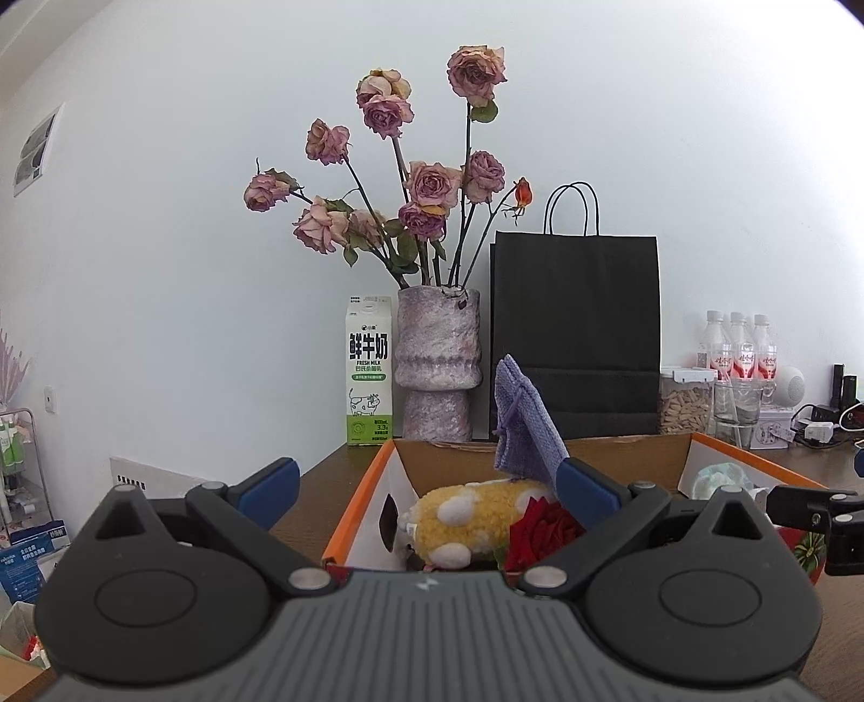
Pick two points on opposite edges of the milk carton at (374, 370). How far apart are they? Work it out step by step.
Real size ≈ 7.1 cm
Endpoints: (345, 370), (392, 370)
Size in pixels = 392 − 345 = 47 px
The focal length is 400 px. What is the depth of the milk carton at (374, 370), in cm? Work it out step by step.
Depth = focal length × real size ÷ size in pixels = 400 × 7.1 ÷ 47 = 60.4 cm
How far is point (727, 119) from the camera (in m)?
0.567
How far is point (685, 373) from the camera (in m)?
0.518
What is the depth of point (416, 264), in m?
0.578
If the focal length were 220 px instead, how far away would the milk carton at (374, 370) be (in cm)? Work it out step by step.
Depth = focal length × real size ÷ size in pixels = 220 × 7.1 ÷ 47 = 33.2 cm
